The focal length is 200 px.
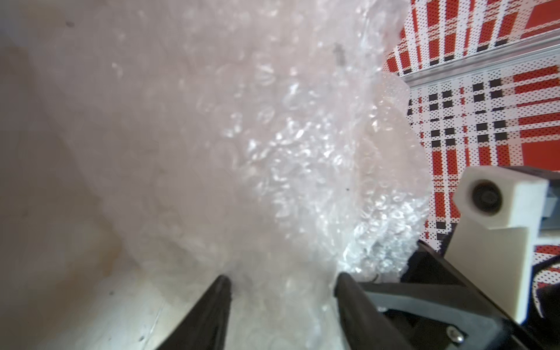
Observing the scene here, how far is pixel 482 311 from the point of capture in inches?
4.11

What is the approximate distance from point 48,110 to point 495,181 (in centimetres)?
22.9

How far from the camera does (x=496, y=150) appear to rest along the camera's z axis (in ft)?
1.691

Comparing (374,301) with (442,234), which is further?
(442,234)

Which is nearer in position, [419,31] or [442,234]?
[419,31]

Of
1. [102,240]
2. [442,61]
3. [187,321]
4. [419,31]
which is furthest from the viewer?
[442,61]

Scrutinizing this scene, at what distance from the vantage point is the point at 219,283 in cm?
8.5

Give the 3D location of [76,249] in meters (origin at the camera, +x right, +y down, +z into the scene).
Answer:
(-0.086, 0.030, 0.082)

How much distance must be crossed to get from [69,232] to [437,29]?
2.337ft

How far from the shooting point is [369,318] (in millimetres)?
66

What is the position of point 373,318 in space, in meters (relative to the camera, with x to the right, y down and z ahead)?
(0.031, 0.046, 0.066)

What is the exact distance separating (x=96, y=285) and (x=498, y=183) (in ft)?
0.724

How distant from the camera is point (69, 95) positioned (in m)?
0.080

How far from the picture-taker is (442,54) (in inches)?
21.34

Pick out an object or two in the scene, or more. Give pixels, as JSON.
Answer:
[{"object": "wrap", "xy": [302, 152]}]

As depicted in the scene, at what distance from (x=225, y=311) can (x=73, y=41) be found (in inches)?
4.86

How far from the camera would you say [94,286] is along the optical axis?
8.6 cm

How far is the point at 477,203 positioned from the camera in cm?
12.9
